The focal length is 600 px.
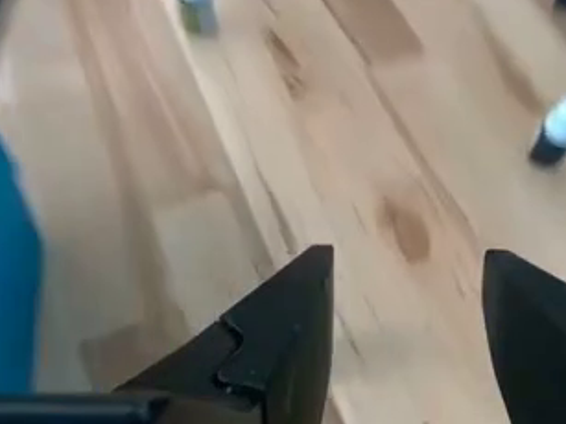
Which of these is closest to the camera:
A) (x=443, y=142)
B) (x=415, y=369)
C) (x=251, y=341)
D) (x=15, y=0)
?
(x=251, y=341)

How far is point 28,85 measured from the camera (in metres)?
0.330

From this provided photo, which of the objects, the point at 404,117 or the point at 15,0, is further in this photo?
the point at 15,0

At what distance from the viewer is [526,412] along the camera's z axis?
8.5cm

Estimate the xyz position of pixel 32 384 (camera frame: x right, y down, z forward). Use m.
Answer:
(-0.098, 0.068, 0.257)

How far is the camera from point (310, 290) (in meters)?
0.086

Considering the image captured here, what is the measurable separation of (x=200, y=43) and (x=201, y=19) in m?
0.013

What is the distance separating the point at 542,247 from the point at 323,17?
0.610 ft

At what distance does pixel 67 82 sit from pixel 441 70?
20.6cm

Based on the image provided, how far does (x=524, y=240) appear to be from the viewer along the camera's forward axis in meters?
0.282

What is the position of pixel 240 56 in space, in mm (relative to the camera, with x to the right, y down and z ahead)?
(-23, -89, 340)

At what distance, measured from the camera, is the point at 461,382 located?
0.825 feet

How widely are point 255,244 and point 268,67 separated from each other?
0.110 metres

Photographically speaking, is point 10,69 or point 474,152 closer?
point 474,152

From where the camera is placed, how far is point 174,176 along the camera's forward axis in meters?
0.302

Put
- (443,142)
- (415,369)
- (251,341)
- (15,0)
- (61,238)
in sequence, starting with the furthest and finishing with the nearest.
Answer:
(15,0)
(443,142)
(61,238)
(415,369)
(251,341)

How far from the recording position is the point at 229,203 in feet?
0.966

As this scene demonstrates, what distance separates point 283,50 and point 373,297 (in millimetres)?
156

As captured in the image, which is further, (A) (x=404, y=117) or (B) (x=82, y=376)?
(A) (x=404, y=117)

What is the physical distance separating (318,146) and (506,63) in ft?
0.424

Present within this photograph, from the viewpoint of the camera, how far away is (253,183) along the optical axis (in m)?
0.300

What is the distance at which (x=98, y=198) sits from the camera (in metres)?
0.297

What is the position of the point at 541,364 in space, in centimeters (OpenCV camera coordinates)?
(3.5, 2.1, 7.9)
